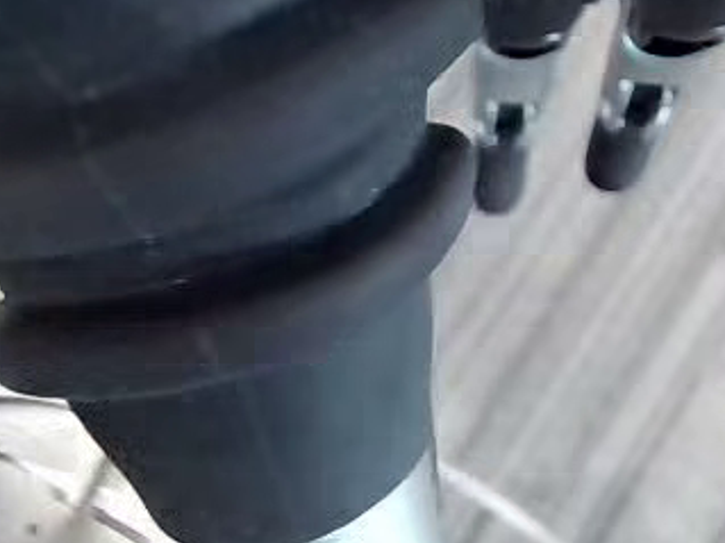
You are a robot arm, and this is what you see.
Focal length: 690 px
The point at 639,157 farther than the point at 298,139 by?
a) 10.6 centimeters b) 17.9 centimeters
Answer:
a
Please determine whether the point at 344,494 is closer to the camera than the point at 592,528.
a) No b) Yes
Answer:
b
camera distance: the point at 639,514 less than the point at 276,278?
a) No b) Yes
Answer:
a
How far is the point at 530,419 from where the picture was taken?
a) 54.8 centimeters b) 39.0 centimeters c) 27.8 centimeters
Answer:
a
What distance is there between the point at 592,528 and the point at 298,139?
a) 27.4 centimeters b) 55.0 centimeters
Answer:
b
